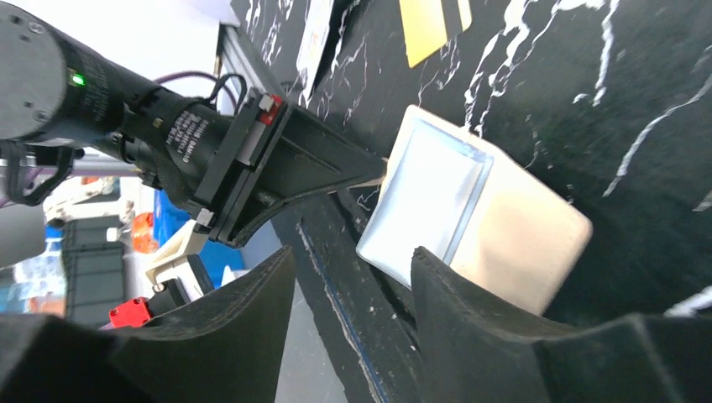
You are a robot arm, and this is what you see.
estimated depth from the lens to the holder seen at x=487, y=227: 18.8 centimetres
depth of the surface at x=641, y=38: 14.0 centimetres
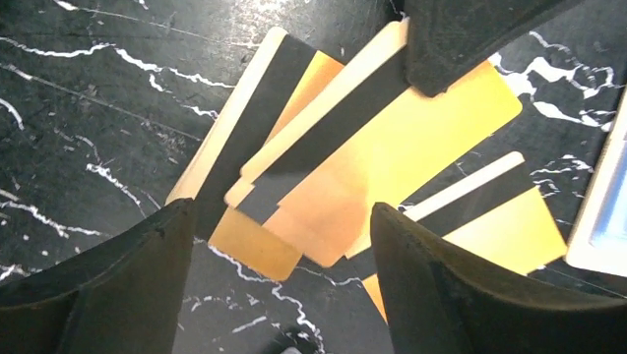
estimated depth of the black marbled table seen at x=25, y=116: 16.7 centimetres
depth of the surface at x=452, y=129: 14.8 centimetres
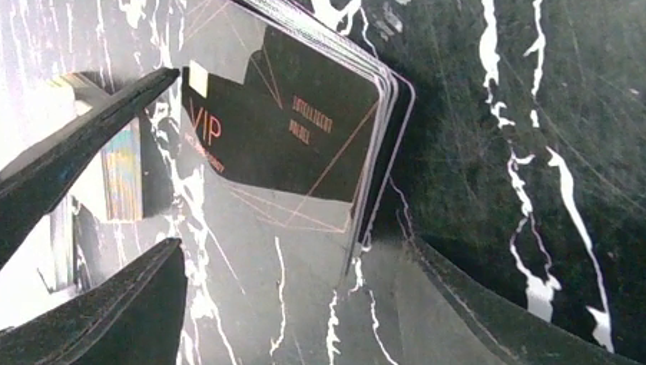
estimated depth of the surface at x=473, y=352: 8.7 centimetres
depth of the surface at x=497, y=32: 12.2 centimetres
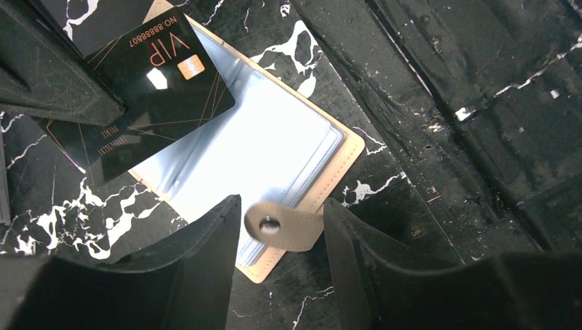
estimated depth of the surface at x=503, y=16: 13.7 centimetres
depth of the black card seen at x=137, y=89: 14.1 centimetres
